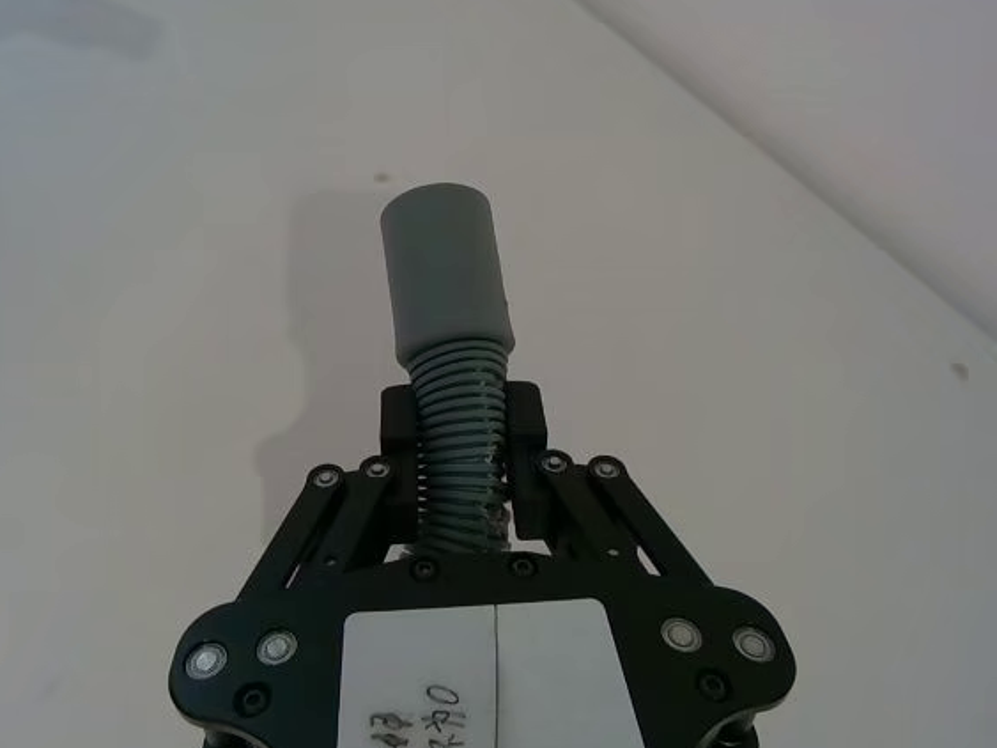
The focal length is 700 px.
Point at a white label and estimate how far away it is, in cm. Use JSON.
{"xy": [493, 676], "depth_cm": 9.8}
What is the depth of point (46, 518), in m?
0.197
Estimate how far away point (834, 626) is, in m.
0.228
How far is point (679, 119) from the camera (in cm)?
31.0
